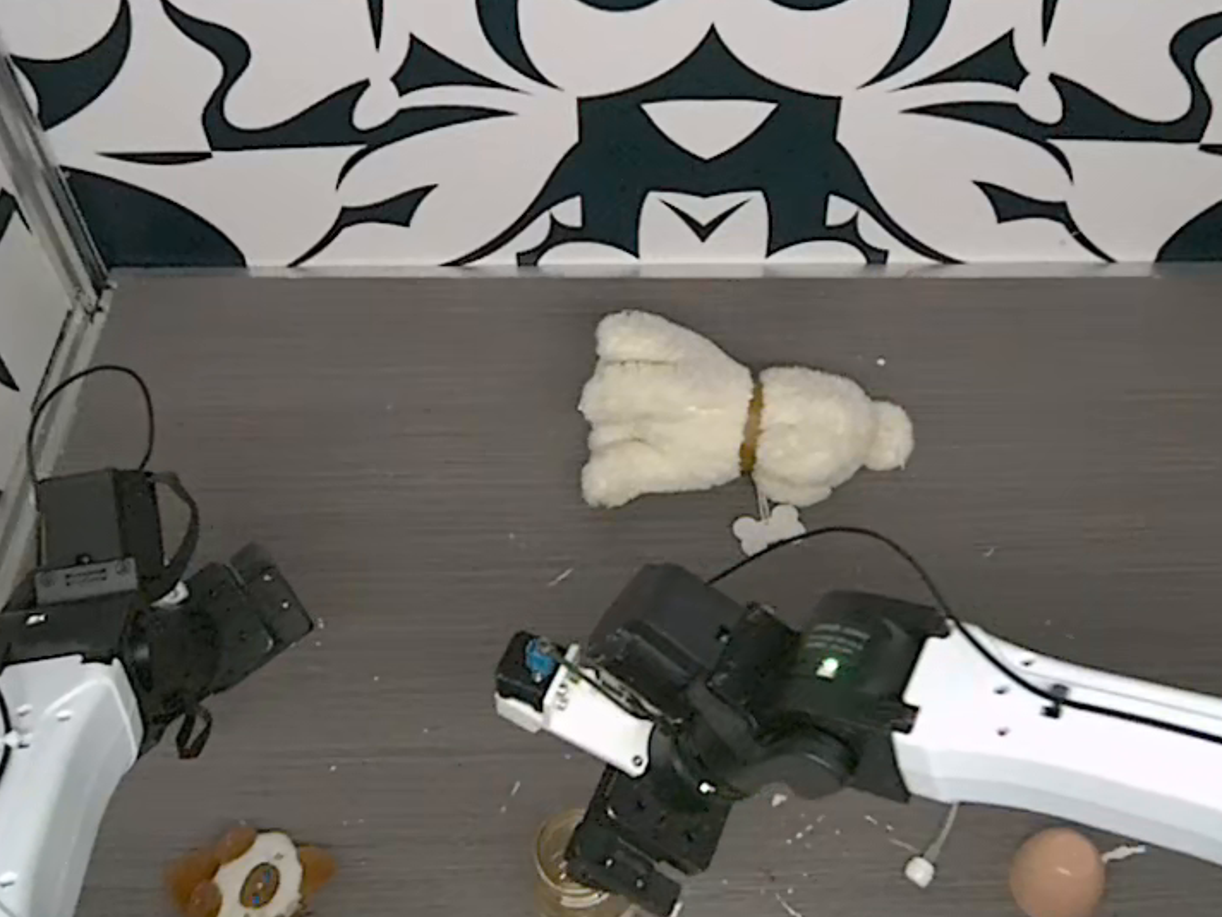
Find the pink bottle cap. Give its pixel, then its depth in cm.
(1056, 878), 84.1 cm
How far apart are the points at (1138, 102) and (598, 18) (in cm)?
48.0
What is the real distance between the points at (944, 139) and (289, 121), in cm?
58.1
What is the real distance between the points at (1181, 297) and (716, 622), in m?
0.830
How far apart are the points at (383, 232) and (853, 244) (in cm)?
45.1
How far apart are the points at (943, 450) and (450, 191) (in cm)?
50.3
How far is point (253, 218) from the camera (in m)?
1.217
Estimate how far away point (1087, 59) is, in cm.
110.4
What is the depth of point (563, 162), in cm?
118.6
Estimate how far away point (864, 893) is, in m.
0.875
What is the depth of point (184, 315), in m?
1.216
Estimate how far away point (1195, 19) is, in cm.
107.7
